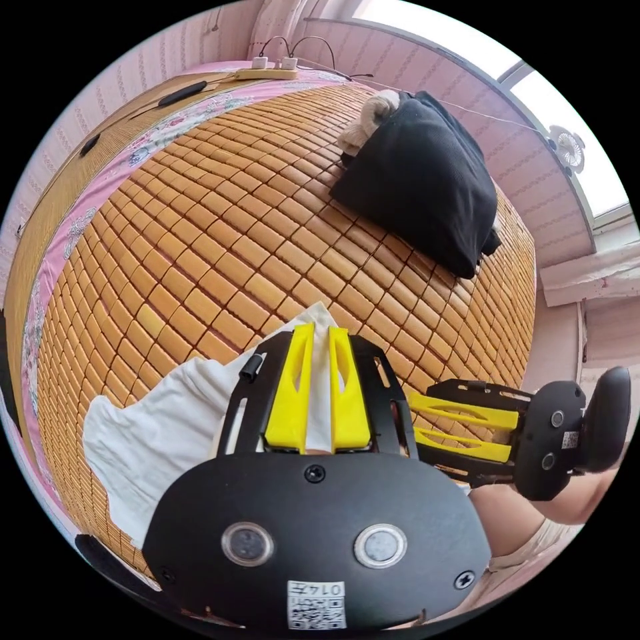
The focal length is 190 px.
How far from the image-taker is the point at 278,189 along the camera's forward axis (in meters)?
0.208

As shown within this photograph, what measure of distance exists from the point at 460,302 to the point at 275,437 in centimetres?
31.2

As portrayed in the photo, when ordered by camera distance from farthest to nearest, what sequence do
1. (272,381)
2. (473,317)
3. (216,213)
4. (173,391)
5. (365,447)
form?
(473,317), (216,213), (173,391), (272,381), (365,447)

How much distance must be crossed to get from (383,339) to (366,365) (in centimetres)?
13.4

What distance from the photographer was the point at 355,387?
81mm

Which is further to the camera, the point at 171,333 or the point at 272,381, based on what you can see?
the point at 171,333

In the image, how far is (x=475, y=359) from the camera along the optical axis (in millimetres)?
247

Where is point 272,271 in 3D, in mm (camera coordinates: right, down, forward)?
(-54, -60, 198)

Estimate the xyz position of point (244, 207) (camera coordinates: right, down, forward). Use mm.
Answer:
(-97, -150, 196)

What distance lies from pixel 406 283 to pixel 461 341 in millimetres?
130

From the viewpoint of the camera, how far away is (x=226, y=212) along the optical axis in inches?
7.53

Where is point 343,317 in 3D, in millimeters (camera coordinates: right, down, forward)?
(24, -10, 208)

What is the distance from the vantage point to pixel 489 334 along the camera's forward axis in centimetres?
26.2

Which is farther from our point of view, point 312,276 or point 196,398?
point 312,276

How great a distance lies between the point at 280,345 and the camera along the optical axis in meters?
0.101

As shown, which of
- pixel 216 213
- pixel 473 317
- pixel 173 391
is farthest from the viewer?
pixel 473 317

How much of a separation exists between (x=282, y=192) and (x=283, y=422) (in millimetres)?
260

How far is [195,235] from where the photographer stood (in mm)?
181

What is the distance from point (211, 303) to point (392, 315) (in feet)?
0.685

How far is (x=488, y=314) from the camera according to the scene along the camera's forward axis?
26.6 cm

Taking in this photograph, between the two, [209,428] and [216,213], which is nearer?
[209,428]

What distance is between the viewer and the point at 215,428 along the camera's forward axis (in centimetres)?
15.4

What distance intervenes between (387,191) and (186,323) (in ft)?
0.888
